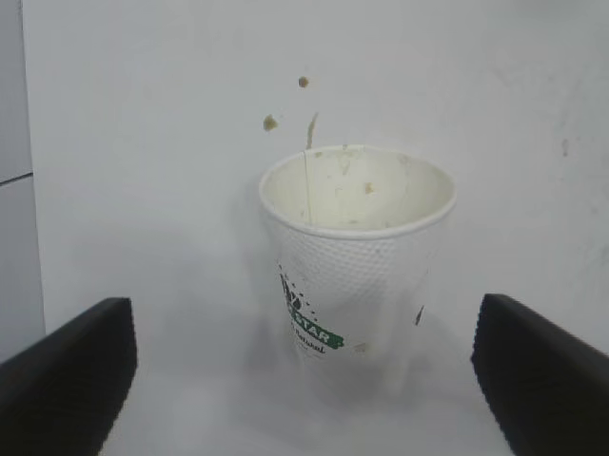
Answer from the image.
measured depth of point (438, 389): 31.8 cm
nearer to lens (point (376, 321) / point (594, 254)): point (376, 321)
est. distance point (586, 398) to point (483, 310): 4.0 cm
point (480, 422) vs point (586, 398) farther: point (480, 422)
